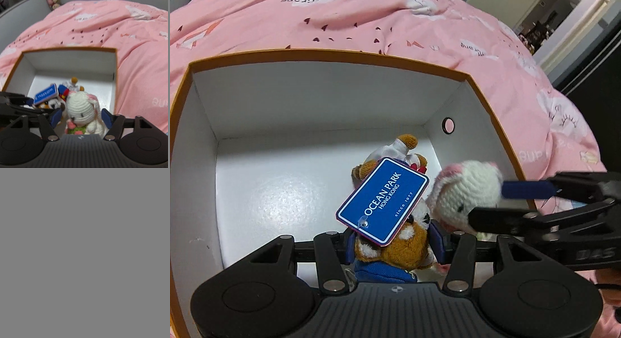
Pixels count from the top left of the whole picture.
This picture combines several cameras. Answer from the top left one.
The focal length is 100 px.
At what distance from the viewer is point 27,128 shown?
0.059 meters

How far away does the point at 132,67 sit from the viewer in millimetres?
244

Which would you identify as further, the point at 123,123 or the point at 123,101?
the point at 123,101

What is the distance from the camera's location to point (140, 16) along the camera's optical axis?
1.393ft

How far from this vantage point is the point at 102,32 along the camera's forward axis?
37.3 cm

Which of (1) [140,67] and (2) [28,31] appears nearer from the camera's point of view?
(1) [140,67]

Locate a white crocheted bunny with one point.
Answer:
(80, 109)

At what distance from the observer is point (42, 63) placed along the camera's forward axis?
0.990ft

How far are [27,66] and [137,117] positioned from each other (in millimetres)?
339

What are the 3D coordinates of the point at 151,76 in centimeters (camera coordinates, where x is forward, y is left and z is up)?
(19.7, -16.6, 2.0)

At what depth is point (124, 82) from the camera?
0.242 meters

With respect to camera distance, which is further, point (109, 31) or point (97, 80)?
point (109, 31)

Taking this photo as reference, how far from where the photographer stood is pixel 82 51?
0.735 feet

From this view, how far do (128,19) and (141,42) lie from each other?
0.885 ft

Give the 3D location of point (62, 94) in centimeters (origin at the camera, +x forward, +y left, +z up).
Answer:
(19.4, 4.4, -2.2)

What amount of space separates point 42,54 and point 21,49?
0.935 ft

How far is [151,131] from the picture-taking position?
5.2cm

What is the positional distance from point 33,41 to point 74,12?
0.351 meters

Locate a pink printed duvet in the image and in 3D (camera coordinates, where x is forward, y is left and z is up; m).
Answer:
(141,64), at (0.224, -0.155, 0.053)
